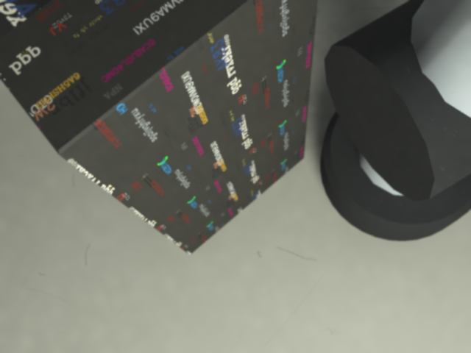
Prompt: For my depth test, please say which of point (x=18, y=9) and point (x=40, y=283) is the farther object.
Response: point (x=40, y=283)

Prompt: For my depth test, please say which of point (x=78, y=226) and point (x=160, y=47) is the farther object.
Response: point (x=78, y=226)

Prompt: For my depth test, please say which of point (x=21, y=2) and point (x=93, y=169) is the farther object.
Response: point (x=21, y=2)

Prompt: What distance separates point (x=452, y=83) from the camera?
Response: 0.157 m

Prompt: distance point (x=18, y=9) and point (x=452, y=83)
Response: 0.217 m

